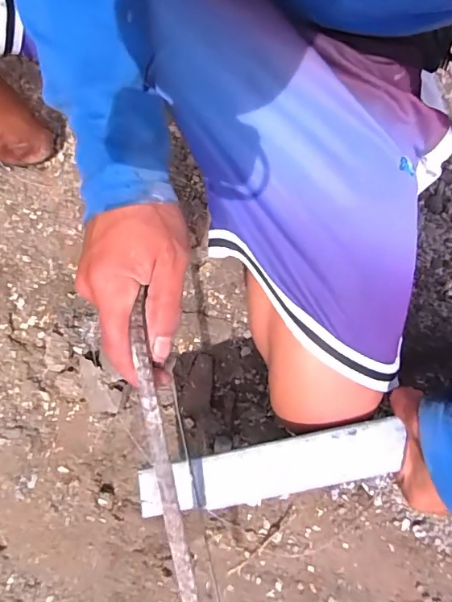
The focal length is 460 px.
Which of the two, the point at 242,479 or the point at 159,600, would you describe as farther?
the point at 159,600

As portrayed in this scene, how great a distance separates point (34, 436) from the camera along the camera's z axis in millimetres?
598

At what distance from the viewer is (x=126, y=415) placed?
0.59 m

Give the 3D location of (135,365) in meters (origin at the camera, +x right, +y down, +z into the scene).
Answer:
(-0.055, 0.039, 0.287)

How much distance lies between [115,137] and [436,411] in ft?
1.01

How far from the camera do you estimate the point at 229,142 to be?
0.38 m

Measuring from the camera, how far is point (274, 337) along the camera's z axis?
0.42 meters

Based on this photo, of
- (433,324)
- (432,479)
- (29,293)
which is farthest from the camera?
(29,293)

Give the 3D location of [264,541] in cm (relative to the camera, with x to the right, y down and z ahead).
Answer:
(4.4, 27.5, 55.9)

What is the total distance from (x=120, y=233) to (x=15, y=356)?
0.42 meters

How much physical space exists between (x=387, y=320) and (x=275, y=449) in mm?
147

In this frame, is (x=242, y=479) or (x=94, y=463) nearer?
(x=242, y=479)

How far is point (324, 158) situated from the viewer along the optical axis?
0.38m

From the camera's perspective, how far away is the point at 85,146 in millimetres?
321

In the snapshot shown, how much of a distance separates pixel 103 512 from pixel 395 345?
39.3 cm

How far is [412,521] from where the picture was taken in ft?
1.81

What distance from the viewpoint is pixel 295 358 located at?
409mm

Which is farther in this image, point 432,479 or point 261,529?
point 261,529

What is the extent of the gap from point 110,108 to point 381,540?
53.5cm

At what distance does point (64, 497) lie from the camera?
578 millimetres

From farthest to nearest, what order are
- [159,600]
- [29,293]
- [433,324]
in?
[29,293]
[433,324]
[159,600]

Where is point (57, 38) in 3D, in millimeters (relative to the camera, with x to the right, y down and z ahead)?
(-117, -183, 307)

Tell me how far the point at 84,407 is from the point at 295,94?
45.2 centimetres
